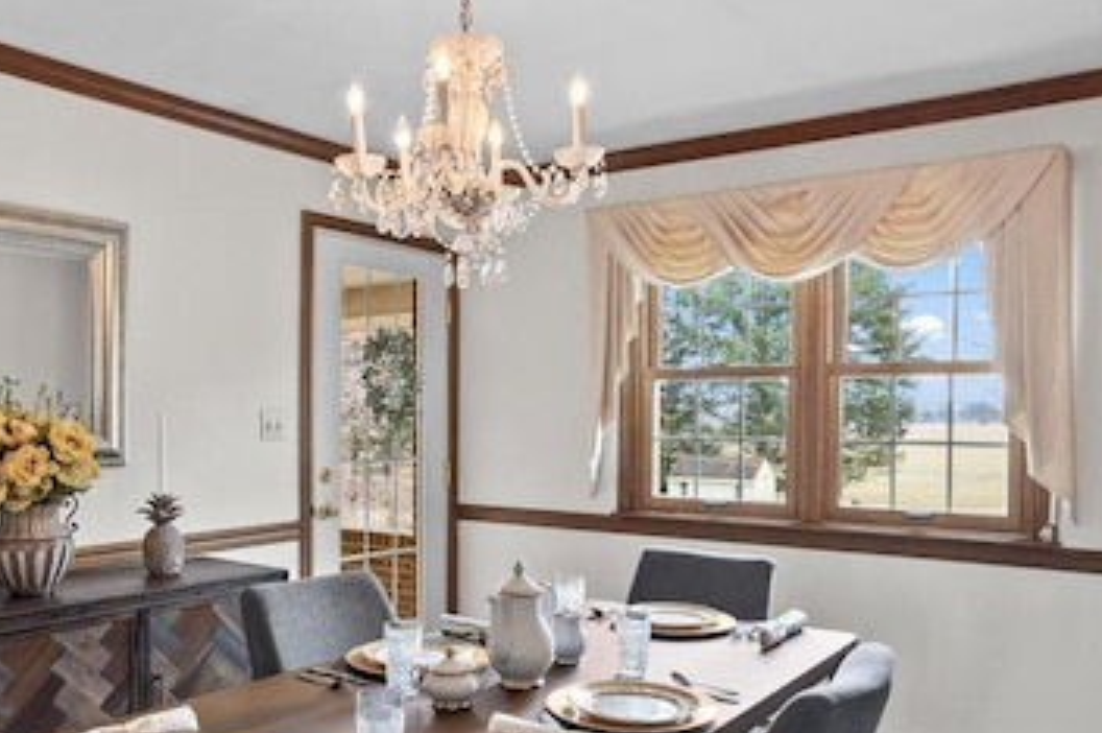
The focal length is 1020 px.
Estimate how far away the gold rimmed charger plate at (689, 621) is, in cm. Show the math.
Endpoints: (628, 612), (733, 617)
Actual size ≈ 27.9 cm
Size in the image = √((733 − 628)² + (617 − 612)²) = 105 px
Distance from the camera = focal length × actual size / size in the image = 1020 × 27.9 / 105 = 271.0 cm
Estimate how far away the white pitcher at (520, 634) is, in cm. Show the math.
Endpoints: (517, 562), (523, 691)
Actual size ≈ 26.8 cm
Size in the image = √((523 − 517)² + (691 − 562)²) = 129 px
Distance from the camera = focal length × actual size / size in the image = 1020 × 26.8 / 129 = 211.9 cm
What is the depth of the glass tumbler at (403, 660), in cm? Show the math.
Endpoints: (403, 620), (403, 700)
Actual size ≈ 15.7 cm
Size in the image = 700 − 620 = 80 px
Distance from the camera = focal length × actual size / size in the image = 1020 × 15.7 / 80 = 200.2 cm
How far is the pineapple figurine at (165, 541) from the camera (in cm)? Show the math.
Endpoints: (160, 491), (165, 580)
Actual size ≈ 28.8 cm
Size in the image = √((165 − 160)² + (580 − 491)²) = 89 px
Distance from the camera = focal length × actual size / size in the image = 1020 × 28.8 / 89 = 330.1 cm
